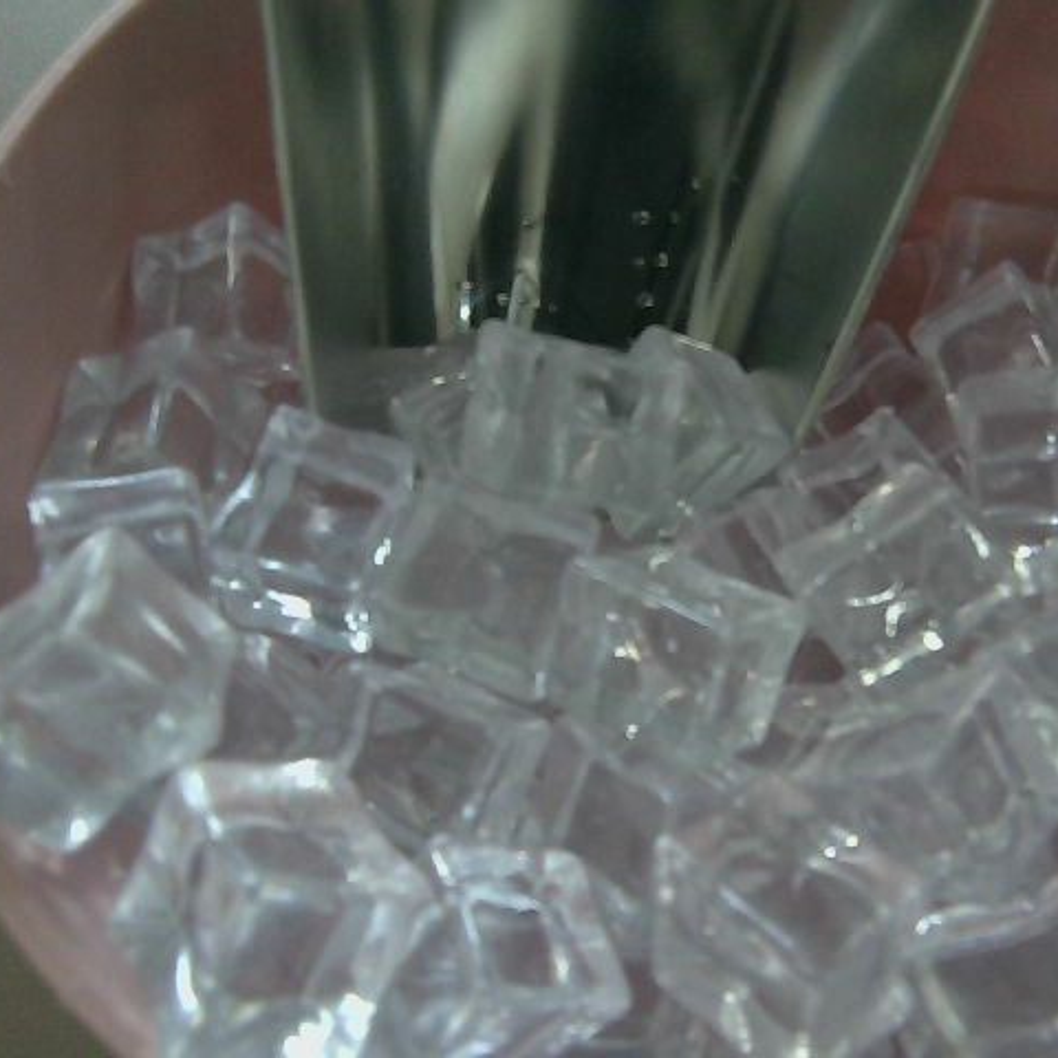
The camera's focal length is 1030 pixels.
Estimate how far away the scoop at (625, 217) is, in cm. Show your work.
Physical size ≈ 9.8 cm
Edge pixels: (285, 217), (904, 217)
Size in pixels = 904 - 285 = 619 px
Depth = focal length * physical size / size in pixels = 1030 * 9.8 / 619 = 16.3 cm
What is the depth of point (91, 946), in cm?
11.4
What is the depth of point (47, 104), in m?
0.146
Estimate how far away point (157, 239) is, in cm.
16.6
